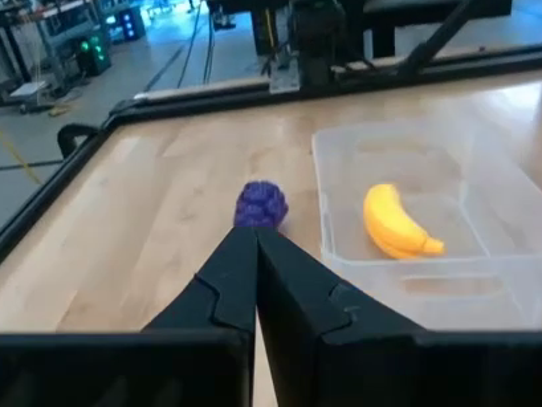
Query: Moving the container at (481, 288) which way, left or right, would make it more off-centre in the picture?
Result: Right.
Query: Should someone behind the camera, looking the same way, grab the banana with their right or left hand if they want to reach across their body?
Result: Left.
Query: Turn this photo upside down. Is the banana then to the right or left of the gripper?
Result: Left.
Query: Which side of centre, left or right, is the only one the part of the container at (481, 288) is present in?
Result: Right.
